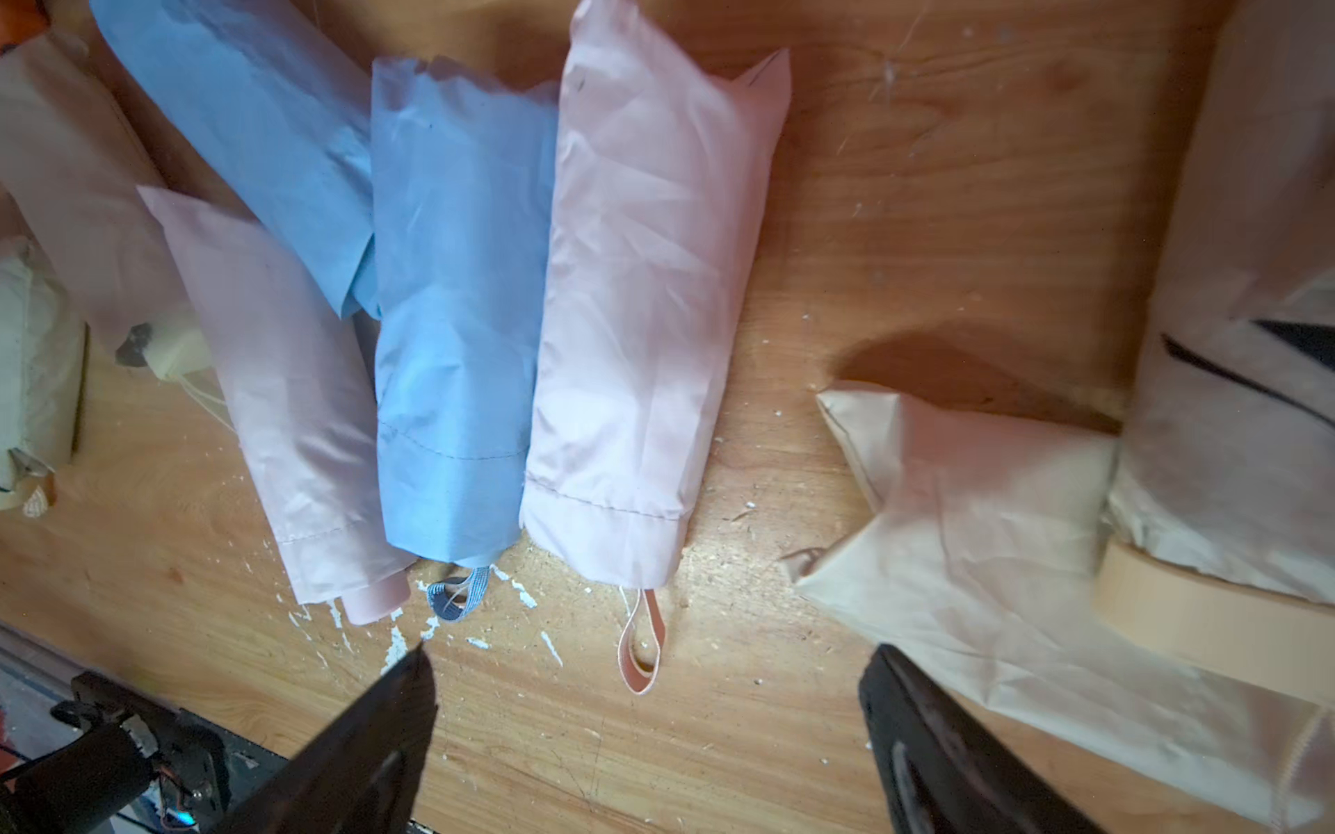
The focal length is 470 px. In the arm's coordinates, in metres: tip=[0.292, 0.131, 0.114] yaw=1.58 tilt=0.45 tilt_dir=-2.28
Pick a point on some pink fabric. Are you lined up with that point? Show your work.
Pink fabric: pixel (665, 134)
Going straight down, the gripper lands at: (741, 499)
Error right in the picture ≈ -0.016 m
Error up in the picture ≈ 0.112 m
Picture right, in the arm's axes = (cos(yaw), sin(yaw)) = (cos(1.58), sin(1.58)) = (-0.009, 1.000)
Picture up, in the arm's axes = (-sin(yaw), cos(yaw)) = (-1.000, -0.009)
Move = error right × picture right + error up × picture up = -0.016 × (-0.009, 1.000) + 0.112 × (-1.000, -0.009) = (-0.112, -0.017) m
Goal = tip + move = (0.292, 0.131) + (-0.112, -0.017) = (0.180, 0.114) m
Length of the move = √((-0.112)² + (-0.017)²) = 0.113 m
Lined up (within 0.02 m)? 0.113 ≥ 0.02, so no
